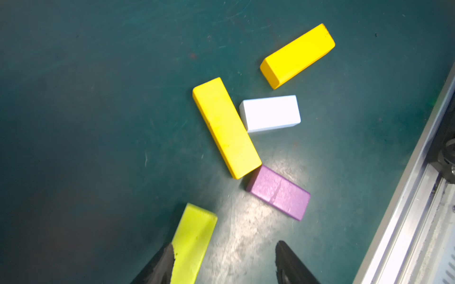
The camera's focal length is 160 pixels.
The remaining forward travel before the fingers are even with the purple block located at 279,192 is 5.7 centimeters.
The remaining forward travel before the fingers are even with the lime-green block located at 194,243 is 2.3 centimeters.
The remaining forward travel before the fingers are even with the light-blue block located at 269,113 is 9.7 centimeters.
The remaining forward travel before the fingers are even with the inner orange-yellow block located at 225,128 is 8.0 centimeters.
The remaining forward travel before the fingers are even with the outer orange-yellow block located at 298,55 is 13.3 centimeters.
In the photo, the lime-green block located at 194,243 is found to the left of the gripper.
